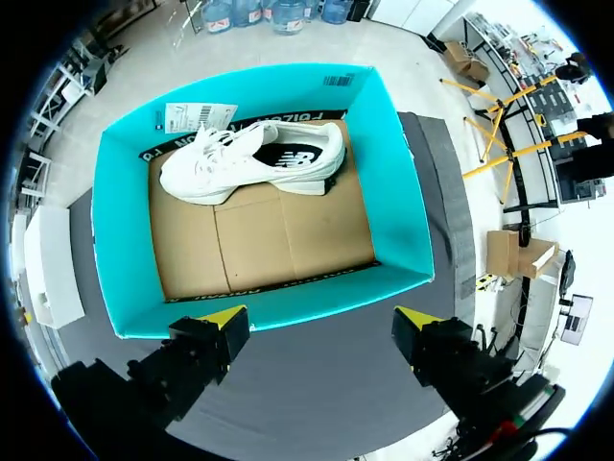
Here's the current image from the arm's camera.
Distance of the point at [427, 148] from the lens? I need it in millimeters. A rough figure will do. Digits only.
381
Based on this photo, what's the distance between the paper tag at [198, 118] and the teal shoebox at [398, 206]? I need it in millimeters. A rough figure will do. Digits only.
312
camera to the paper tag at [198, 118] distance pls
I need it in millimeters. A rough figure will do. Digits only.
220
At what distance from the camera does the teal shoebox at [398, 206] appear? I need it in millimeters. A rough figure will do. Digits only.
240
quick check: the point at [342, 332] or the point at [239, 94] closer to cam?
point at [239, 94]
